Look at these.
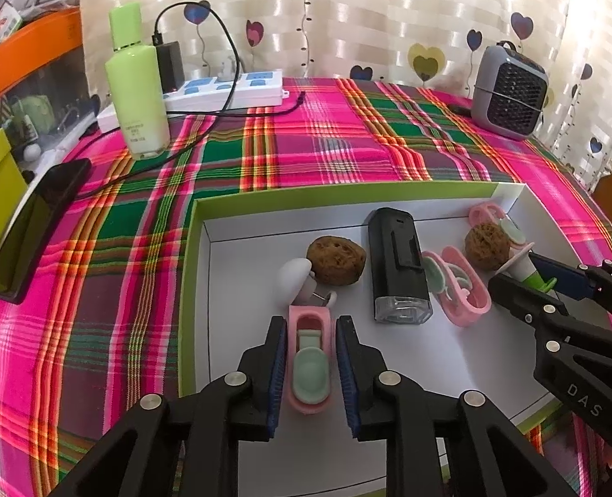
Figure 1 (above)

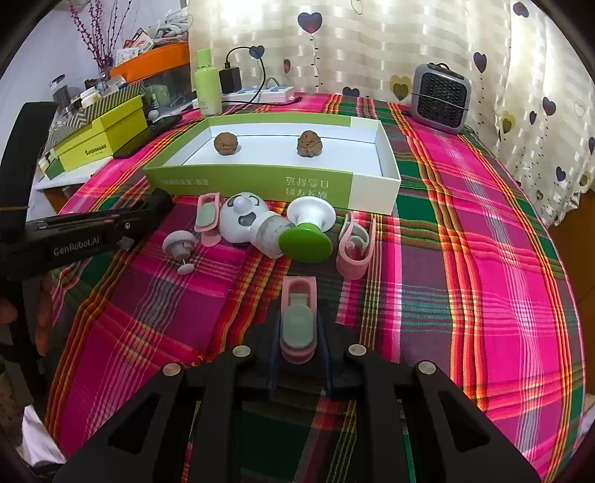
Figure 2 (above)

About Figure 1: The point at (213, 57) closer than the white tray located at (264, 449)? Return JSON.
{"answer": false}
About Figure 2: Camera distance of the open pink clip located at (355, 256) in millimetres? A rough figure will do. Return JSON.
{"answer_mm": 143}
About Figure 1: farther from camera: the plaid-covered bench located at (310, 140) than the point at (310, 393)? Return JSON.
{"answer": true}
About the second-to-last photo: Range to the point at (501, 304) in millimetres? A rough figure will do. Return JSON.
{"answer_mm": 136}
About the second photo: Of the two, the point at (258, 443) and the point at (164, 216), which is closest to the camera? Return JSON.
{"answer": "point at (258, 443)"}
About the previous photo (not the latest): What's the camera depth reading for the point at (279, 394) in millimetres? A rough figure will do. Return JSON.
{"answer_mm": 77}
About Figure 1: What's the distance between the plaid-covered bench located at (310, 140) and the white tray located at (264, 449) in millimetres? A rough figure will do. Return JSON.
{"answer_mm": 238}
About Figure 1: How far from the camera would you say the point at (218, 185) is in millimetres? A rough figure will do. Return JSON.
{"answer_mm": 201}
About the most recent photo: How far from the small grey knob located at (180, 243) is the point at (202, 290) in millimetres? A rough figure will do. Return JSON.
{"answer_mm": 36}
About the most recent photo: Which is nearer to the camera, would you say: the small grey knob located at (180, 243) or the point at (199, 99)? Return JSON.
{"answer": "small grey knob located at (180, 243)"}
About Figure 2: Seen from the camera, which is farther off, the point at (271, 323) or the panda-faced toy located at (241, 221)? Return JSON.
{"answer": "panda-faced toy located at (241, 221)"}
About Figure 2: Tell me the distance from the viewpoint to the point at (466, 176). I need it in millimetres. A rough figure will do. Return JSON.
{"answer_mm": 231}
